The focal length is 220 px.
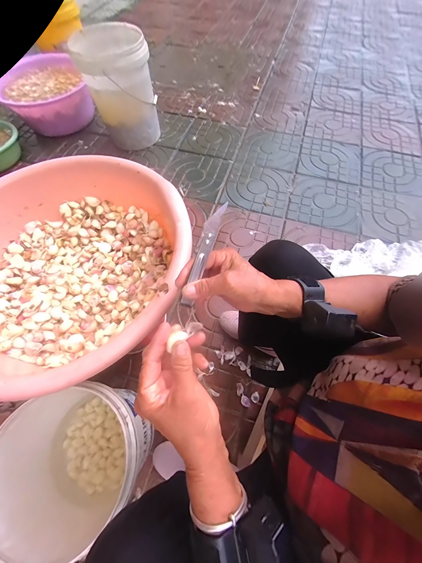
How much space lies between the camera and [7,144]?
102.6 centimetres

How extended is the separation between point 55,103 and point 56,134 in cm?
16.1

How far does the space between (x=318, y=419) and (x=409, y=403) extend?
10.6cm

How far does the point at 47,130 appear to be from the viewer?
1.139 metres

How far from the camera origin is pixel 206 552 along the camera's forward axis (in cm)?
18.5

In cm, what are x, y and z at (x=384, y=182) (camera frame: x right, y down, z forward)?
(83.8, -47.8, 104.6)

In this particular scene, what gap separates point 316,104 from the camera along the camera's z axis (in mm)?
1325

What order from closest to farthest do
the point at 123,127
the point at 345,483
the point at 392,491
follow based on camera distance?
the point at 392,491 < the point at 345,483 < the point at 123,127

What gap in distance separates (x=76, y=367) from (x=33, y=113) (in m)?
1.380

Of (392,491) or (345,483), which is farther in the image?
(345,483)

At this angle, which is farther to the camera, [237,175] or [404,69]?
[404,69]

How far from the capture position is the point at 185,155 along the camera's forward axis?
3.679 ft

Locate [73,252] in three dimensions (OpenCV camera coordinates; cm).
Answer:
(-34.5, -7.3, 54.1)

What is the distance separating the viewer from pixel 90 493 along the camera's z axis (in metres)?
0.510

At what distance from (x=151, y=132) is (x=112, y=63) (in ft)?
1.033

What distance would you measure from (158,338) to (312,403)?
0.726ft

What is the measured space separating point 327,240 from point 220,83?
131.0 centimetres

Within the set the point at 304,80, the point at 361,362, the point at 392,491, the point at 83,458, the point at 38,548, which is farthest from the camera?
the point at 304,80

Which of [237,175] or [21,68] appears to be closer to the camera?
[237,175]

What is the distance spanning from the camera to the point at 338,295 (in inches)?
11.56

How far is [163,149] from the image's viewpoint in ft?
3.783

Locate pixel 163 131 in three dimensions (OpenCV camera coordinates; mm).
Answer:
(-266, -842, 1212)

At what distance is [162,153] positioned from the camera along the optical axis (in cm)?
113.4
